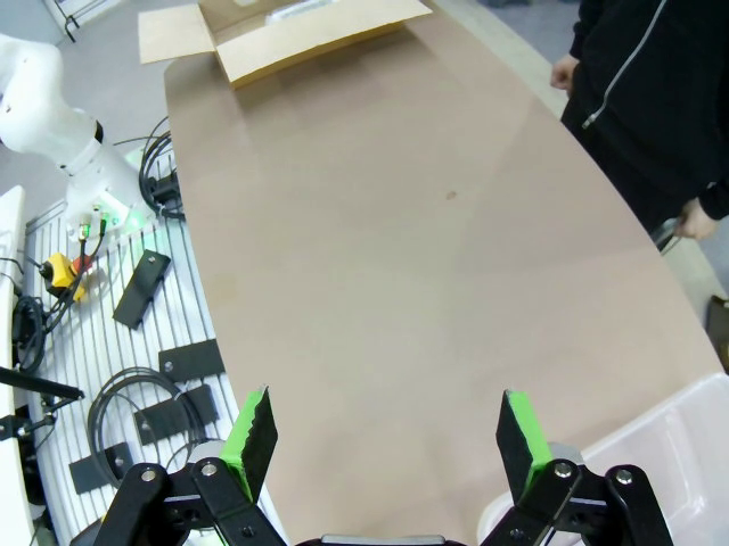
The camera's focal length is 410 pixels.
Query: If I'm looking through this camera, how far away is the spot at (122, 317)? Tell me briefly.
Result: Roughly 66.0 cm from the viewpoint.
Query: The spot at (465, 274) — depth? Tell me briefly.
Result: I'd say 49.7 cm.
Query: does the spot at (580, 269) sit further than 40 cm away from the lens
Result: yes
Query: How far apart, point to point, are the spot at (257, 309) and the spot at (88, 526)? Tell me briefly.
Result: Looks like 53.2 cm.
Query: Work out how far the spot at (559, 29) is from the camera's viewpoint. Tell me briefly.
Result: About 194.0 cm.
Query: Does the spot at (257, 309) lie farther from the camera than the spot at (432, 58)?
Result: no
